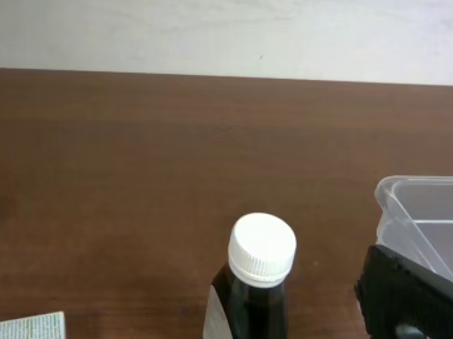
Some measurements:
From the fingertips, the distance to the white cap comes to 4.0 inches.
The left/right displacement of the dark bottle relative to the tool tip is 1.5 inches right.
The gripper-frame vertical offset from the gripper line to the dark bottle comes out to 3.6 inches down.
The fingertips would draw level with the dark bottle after a forward move of 2.5 inches.
